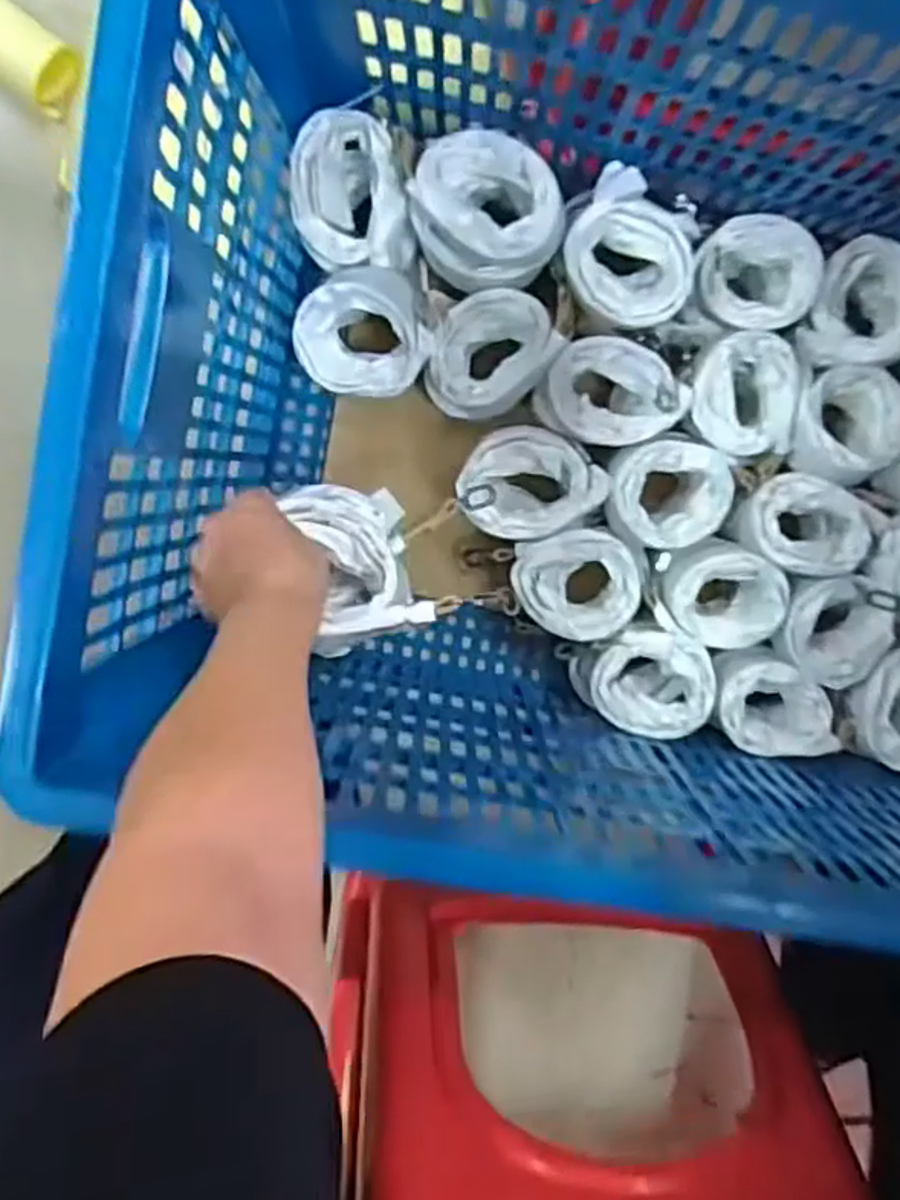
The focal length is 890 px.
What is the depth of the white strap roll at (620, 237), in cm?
68.6
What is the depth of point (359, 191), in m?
0.648
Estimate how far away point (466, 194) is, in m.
0.625
